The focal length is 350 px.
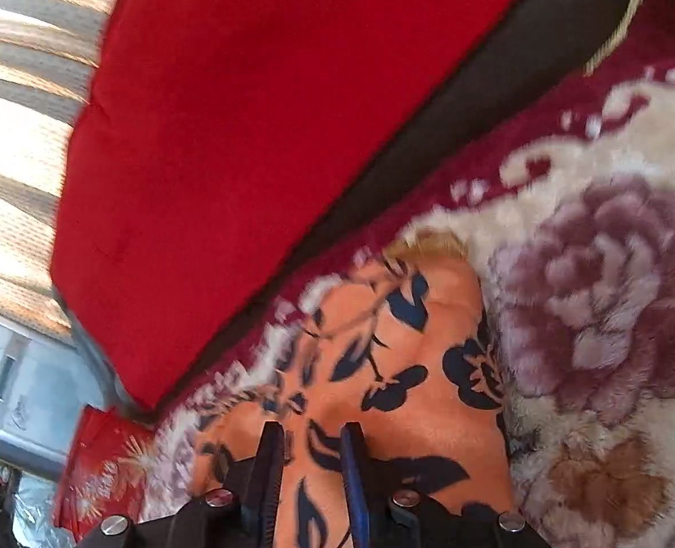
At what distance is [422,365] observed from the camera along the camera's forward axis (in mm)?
129

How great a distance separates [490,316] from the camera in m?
0.183

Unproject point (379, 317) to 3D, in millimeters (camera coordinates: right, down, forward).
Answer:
(19, 19, 152)

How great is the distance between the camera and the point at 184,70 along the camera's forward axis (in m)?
0.374

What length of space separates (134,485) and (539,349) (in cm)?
80.4

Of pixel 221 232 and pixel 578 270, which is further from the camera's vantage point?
pixel 221 232

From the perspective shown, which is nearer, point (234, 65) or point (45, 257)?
point (234, 65)

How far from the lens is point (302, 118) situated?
1.157 ft

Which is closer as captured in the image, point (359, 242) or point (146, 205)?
point (359, 242)

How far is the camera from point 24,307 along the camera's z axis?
3.358 ft

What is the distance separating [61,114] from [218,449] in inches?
36.38

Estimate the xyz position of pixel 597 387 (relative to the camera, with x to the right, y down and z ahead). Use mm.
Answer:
(116, 42, 116)

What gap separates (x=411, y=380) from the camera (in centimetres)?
12.8

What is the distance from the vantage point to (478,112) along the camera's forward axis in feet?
0.935

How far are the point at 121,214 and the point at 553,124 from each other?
632 mm

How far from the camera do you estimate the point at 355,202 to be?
373mm

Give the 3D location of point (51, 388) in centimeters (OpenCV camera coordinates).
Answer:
(-118.4, 41.9, 102.8)

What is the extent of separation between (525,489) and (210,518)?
130 millimetres

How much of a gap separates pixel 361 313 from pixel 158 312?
555mm

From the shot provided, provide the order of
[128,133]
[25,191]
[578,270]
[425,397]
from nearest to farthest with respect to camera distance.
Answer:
[425,397], [578,270], [128,133], [25,191]

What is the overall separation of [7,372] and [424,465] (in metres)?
1.624

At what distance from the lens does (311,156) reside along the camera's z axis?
0.368m

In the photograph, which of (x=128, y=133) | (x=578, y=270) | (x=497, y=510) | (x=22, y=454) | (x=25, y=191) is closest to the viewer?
(x=497, y=510)
